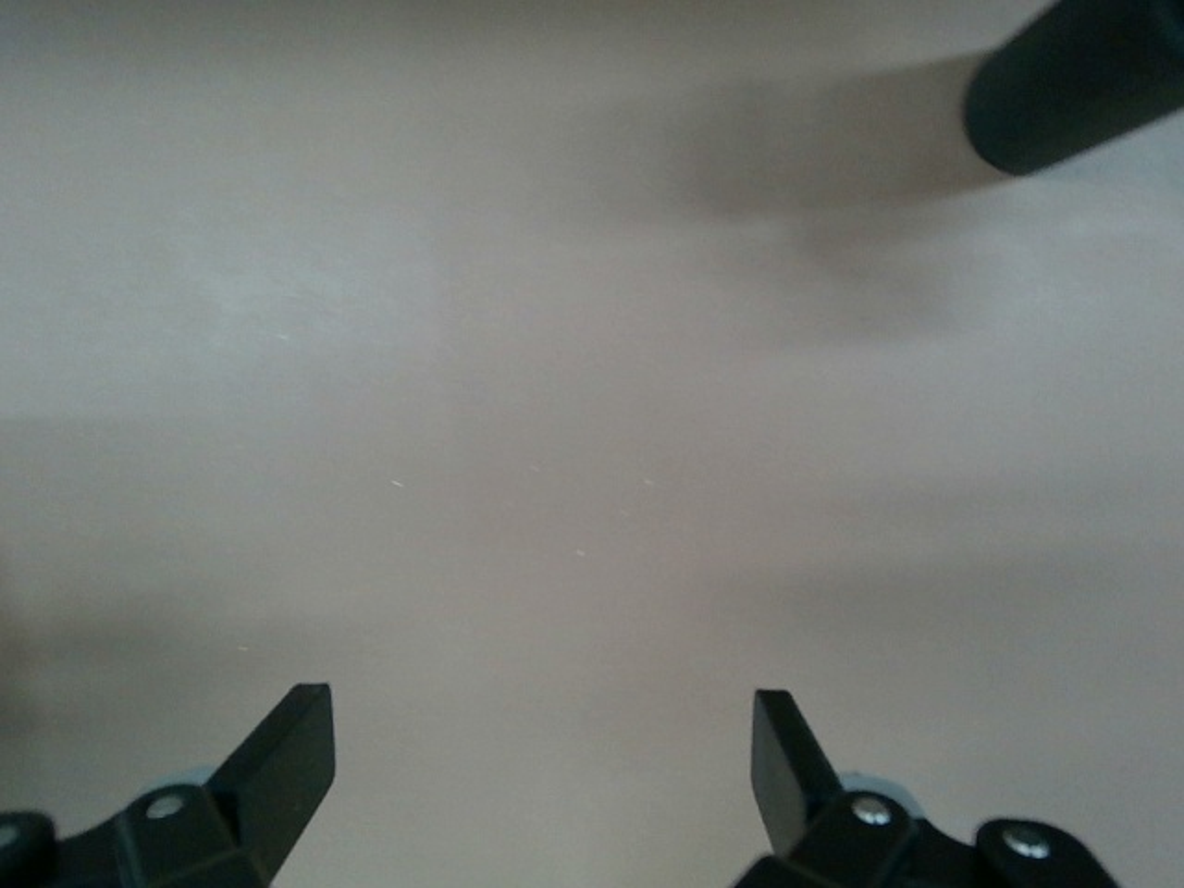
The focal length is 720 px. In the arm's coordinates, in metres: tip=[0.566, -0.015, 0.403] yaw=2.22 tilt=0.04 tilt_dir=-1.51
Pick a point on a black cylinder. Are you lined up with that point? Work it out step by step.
Black cylinder: pixel (1092, 73)
Going straight down, the gripper lands at: (593, 473)
Error right in the picture ≈ 0.280 m
Error up in the picture ≈ 0.240 m
Picture right, in the arm's axes = (cos(yaw), sin(yaw)) = (cos(2.22), sin(2.22)) = (-0.605, 0.797)
Picture up, in the arm's axes = (-sin(yaw), cos(yaw)) = (-0.797, -0.605)
Move = error right × picture right + error up × picture up = 0.280 × (-0.605, 0.797) + 0.240 × (-0.797, -0.605) = (-0.361, 0.078) m
Goal = tip + move = (0.566, -0.015) + (-0.361, 0.078) = (0.205, 0.063) m
Distance to move = √((-0.361)² + 0.078²) = 0.369 m
Lined up (within 0.02 m)? 0.369 ≥ 0.02, so no
